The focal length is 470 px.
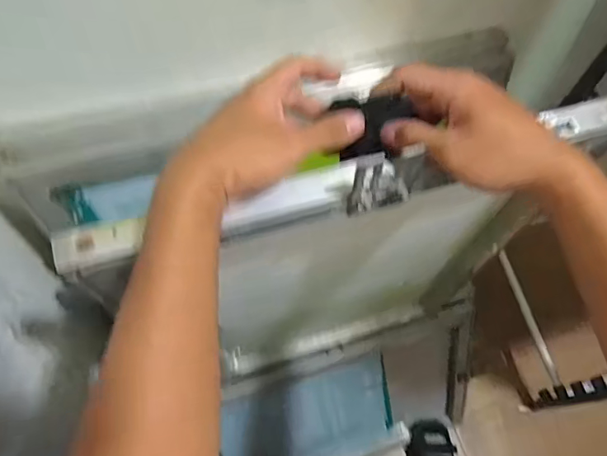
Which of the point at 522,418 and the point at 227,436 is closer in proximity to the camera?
the point at 227,436

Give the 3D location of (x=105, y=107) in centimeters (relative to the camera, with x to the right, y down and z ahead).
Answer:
(-25.7, -15.7, 63.6)

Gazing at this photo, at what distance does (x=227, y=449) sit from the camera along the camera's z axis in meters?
1.065

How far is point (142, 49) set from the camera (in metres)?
0.617

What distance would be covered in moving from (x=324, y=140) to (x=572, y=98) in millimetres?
715

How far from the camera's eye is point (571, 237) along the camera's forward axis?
289 millimetres

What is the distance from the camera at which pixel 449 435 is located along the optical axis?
122.1 cm

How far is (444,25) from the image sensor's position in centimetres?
65.3

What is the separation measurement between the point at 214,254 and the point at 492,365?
1.256m

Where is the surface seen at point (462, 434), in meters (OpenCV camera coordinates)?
(0.443, 0.575, 1.265)

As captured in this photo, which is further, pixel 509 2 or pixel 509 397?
pixel 509 397

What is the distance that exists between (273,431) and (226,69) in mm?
828

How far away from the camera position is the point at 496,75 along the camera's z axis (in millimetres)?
664

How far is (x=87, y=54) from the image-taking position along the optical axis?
1.949ft

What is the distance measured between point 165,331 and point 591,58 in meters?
0.811

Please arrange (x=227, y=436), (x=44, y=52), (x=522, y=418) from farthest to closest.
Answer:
(x=522, y=418) > (x=227, y=436) > (x=44, y=52)

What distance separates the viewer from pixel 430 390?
5.191 ft

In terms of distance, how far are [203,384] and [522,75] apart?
0.699 m

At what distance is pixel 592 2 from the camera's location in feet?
2.137

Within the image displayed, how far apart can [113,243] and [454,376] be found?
40.01 inches

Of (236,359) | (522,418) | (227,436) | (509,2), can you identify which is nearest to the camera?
(509,2)

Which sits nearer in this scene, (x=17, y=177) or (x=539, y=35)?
(x=17, y=177)

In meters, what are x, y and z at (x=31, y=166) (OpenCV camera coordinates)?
(-0.329, -0.075, 0.596)
